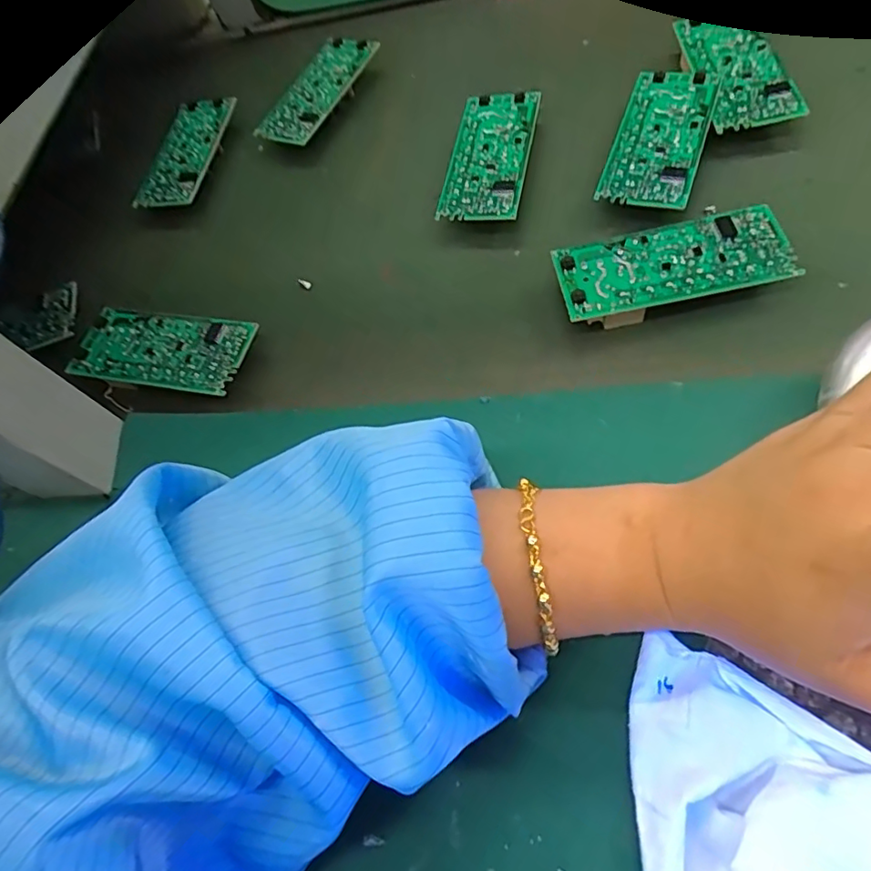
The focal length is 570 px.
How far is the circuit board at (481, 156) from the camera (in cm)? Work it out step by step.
Edges: (502, 93), (474, 222)
Physical size: about 8.1 cm
Size in the image = sqrt((502 - 474)^2 + (222 - 93)^2) = 132 px
Depth = focal length * physical size / size in the image = 570 * 8.1 / 132 = 35.0 cm
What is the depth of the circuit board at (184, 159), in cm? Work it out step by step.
Edges: (235, 97), (134, 207)
Physical size: about 10.7 cm
Size in the image = sqrt((235 - 134)^2 + (207 - 97)^2) = 149 px
Depth = focal length * physical size / size in the image = 570 * 10.7 / 149 = 40.9 cm
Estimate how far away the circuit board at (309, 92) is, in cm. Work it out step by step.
Edges: (361, 40), (277, 143)
Physical size: about 9.7 cm
Size in the image = sqrt((361 - 277)^2 + (143 - 40)^2) = 133 px
Depth = focal length * physical size / size in the image = 570 * 9.7 / 133 = 41.6 cm
